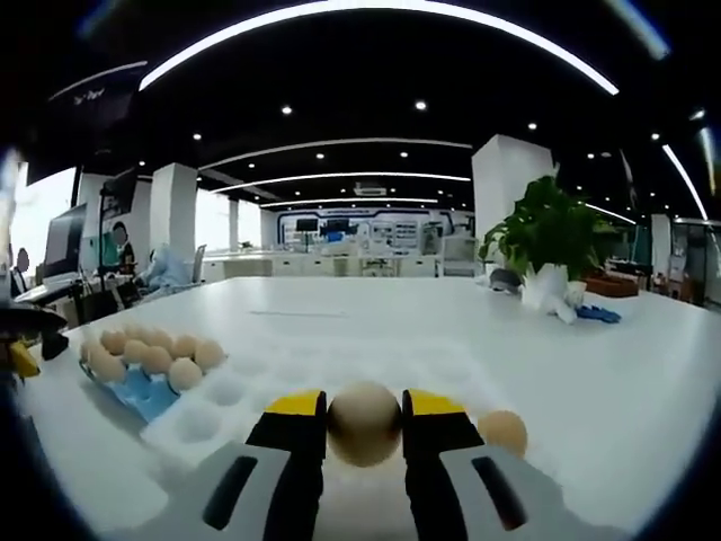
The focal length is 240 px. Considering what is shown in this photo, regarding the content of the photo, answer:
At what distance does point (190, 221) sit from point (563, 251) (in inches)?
207.42

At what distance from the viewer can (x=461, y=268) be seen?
2815 mm

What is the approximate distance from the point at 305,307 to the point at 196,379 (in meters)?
0.44

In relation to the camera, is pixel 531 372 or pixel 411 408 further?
pixel 531 372

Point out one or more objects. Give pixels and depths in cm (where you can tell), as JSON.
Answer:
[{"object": "white egg tray", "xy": [282, 378], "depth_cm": 22.2}, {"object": "tan egg", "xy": [364, 424], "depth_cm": 9.0}, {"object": "potted plant", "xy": [549, 242], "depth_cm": 43.4}, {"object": "blue tray", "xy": [144, 389]}, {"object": "white table", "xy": [631, 372]}]

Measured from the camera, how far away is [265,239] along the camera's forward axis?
5757mm

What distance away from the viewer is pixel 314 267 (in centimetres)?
281.9

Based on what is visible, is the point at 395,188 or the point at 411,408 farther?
the point at 395,188

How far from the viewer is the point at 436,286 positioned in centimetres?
91.8

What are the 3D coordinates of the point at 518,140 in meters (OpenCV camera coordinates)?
(2.320, -2.097, 2.558)

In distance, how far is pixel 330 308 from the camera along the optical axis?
1.993 feet

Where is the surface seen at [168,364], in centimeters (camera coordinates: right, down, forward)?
(-21.4, 9.3, 18.2)

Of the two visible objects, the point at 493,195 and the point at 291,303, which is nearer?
the point at 291,303

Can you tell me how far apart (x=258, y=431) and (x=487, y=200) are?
393.2cm

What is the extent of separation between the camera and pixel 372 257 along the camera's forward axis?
9.935 ft

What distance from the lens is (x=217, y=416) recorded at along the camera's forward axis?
5.64 inches

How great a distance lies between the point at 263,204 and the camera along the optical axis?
5.64 meters

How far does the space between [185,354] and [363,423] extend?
25.5 centimetres
